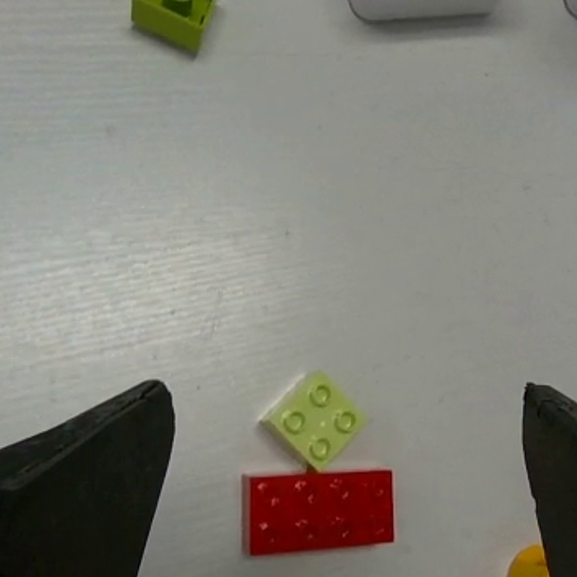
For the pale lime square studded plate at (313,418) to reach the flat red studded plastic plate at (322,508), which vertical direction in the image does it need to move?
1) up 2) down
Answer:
2
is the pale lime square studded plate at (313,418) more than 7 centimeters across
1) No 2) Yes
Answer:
1
